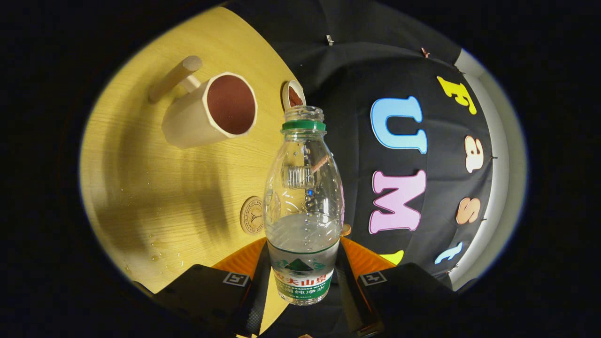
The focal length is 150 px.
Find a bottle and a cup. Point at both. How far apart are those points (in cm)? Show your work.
Bottle: at (303, 205), depth ≈ 9.6 cm
Cup: at (207, 125), depth ≈ 11.5 cm
Difference across the image ≈ 11.6 cm
Depth difference = 11.5 - 9.6 = 1.9 cm
Distance = √(difference across the image² + depth difference²) = √(11.6² + 1.9²) = 11.8 cm
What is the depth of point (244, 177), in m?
0.335
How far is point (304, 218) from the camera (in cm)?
9.6
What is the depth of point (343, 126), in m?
0.673
